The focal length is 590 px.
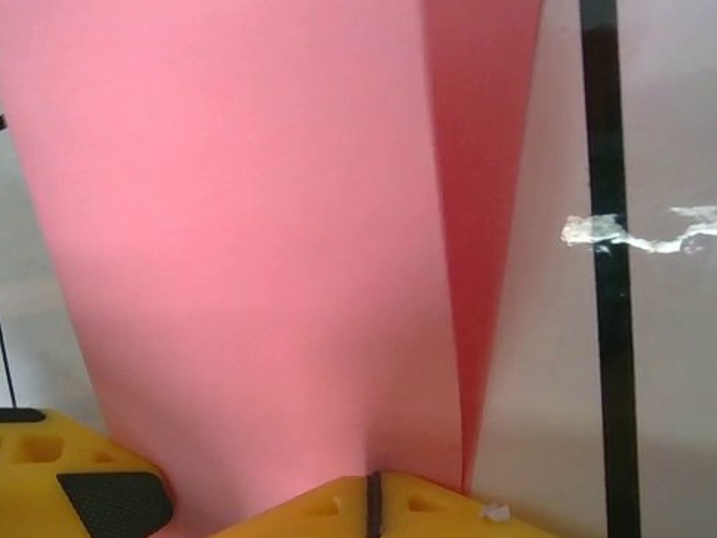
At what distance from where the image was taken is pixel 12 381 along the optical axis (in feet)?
0.646

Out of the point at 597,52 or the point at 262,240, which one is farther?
the point at 262,240

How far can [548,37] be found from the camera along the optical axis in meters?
0.067

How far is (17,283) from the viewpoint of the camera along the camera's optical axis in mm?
180

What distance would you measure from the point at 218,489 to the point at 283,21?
0.093 m

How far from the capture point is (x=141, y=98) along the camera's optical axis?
0.116 metres

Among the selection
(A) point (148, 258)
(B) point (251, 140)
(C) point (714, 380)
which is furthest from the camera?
(A) point (148, 258)

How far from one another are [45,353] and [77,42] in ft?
0.310

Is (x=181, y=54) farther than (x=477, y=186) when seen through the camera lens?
Yes

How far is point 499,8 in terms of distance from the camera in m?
0.069

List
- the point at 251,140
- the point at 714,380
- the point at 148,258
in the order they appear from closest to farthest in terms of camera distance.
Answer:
1. the point at 714,380
2. the point at 251,140
3. the point at 148,258

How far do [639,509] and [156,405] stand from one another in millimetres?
104

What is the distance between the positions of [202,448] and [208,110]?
70 mm

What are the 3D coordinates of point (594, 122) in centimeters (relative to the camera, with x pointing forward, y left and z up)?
(6.5, -2.6, 1.6)

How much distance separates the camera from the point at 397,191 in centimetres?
8.3

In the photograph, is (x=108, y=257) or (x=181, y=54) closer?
(x=181, y=54)

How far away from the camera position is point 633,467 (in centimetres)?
6.7

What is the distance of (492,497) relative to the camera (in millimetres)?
80

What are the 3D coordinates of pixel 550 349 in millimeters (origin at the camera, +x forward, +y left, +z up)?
(72, -24, -10)

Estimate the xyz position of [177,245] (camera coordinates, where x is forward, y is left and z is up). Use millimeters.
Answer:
(118, 36, 5)

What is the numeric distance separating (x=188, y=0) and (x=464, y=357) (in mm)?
74

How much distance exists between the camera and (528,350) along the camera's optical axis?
2.90 inches
